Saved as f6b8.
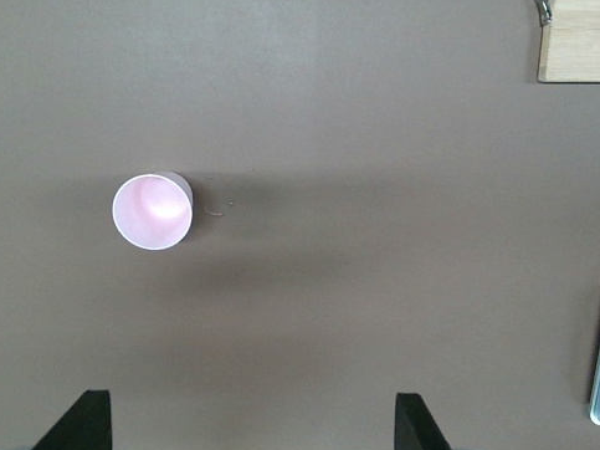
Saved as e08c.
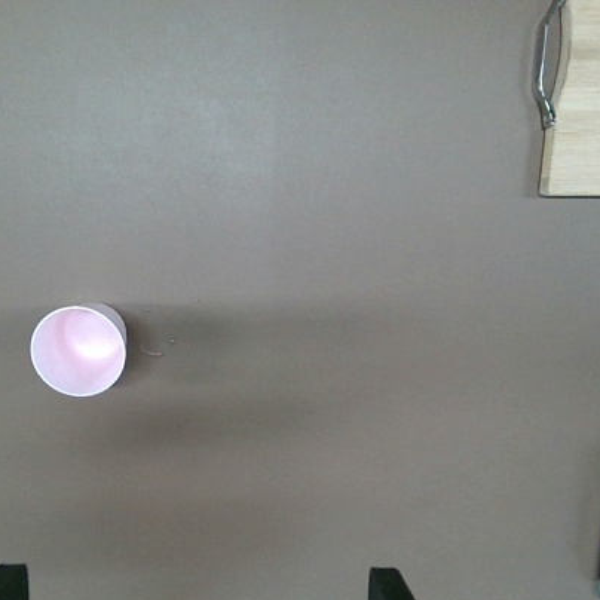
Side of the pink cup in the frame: left.
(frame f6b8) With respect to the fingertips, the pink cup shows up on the left side of the frame.
